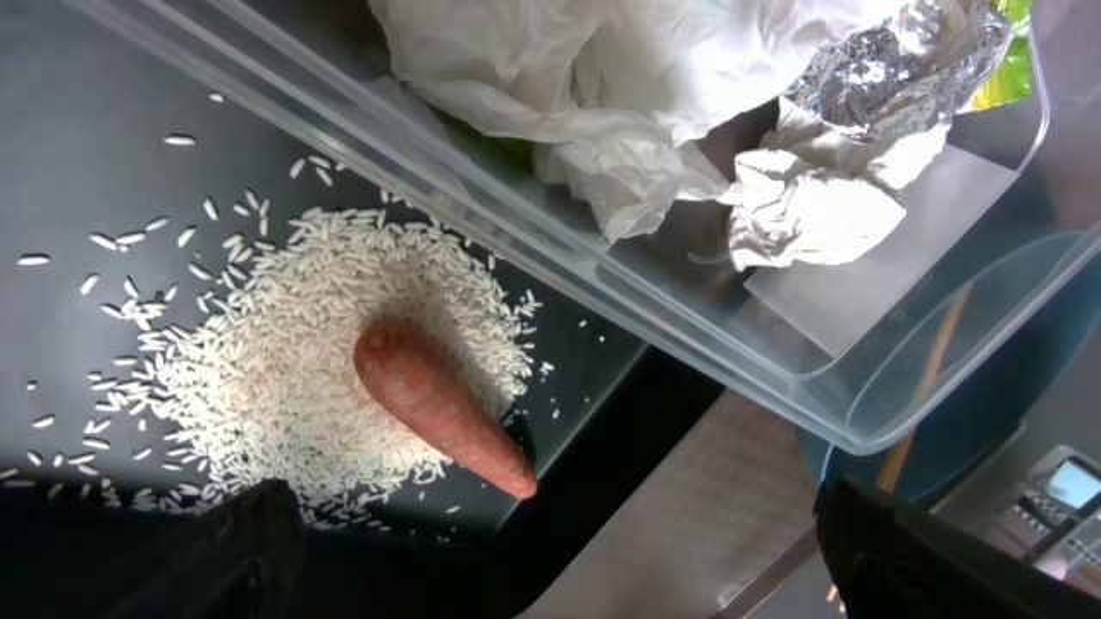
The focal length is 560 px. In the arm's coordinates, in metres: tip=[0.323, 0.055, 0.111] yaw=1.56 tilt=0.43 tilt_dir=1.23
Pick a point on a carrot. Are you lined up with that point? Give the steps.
Carrot: at (406, 372)
Where the gripper would land: (411, 227)
Error right in the picture ≈ -0.012 m
Error up in the picture ≈ -0.036 m
Picture right, in the arm's axes = (cos(yaw), sin(yaw)) = (cos(1.56), sin(1.56)) = (0.011, 1.000)
Picture up, in the arm's axes = (-sin(yaw), cos(yaw)) = (-1.000, 0.011)
Move = error right × picture right + error up × picture up = -0.012 × (0.011, 1.000) + (-0.036) × (-1.000, 0.011) = (0.036, -0.012) m
Goal = tip + move = (0.323, 0.055) + (0.036, -0.012) = (0.359, 0.043) m
Distance to move = √(0.036² + (-0.012)²) = 0.038 m
Lined up (within 0.02 m)? 0.038 ≥ 0.02, so no
